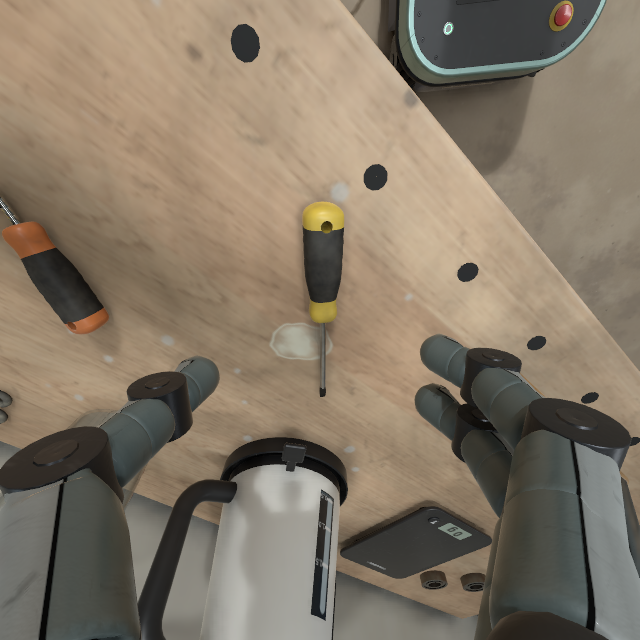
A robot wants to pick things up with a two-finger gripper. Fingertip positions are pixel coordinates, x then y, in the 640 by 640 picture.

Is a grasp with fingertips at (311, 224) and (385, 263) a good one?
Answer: No

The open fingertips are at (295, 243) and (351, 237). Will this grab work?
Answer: Yes

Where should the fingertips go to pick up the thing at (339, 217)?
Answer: [[292, 263], [353, 264]]

